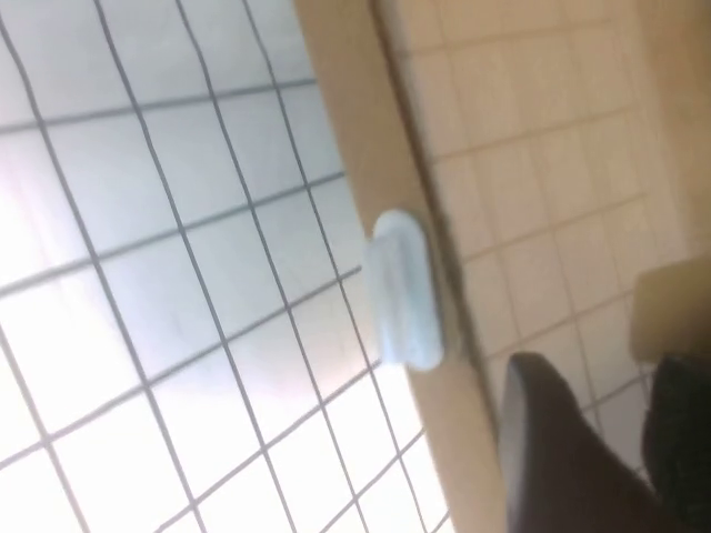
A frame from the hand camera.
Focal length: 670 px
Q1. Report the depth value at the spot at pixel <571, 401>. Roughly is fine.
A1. 9 centimeters.

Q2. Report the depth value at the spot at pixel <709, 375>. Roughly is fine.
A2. 10 centimeters.

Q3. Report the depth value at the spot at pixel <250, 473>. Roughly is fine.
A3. 28 centimeters.

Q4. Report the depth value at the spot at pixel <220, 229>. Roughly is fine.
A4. 29 centimeters.

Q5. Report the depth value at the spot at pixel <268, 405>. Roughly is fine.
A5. 30 centimeters.

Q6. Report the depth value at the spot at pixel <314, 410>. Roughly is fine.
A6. 32 centimeters.

